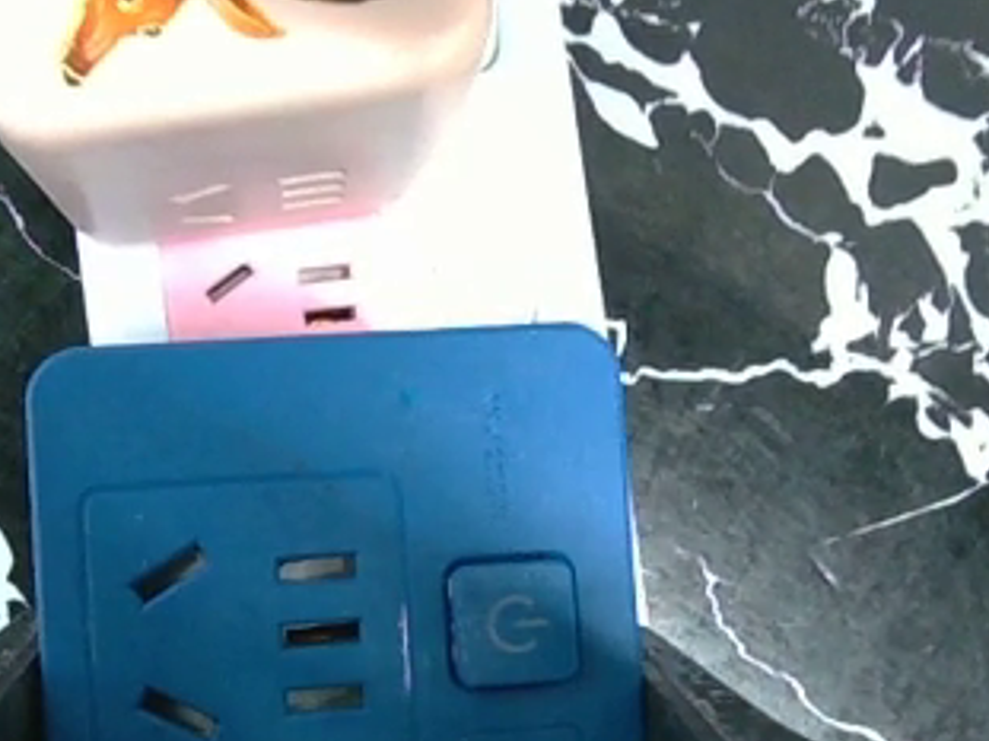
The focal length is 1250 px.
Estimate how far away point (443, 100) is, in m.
0.136
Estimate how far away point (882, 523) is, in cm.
22.6
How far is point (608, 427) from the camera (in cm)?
12.3
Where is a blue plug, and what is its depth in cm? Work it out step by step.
Position in the image: (341, 628)
Edge pixels: (43, 652), (633, 617)
Size in pixels = sqrt((633 - 43)^2 + (652 - 617)^2) = 591 px
Actual size ≈ 5.7 cm
Depth = focal length * actual size / size in pixels = 1250 * 5.7 / 591 = 12.1 cm
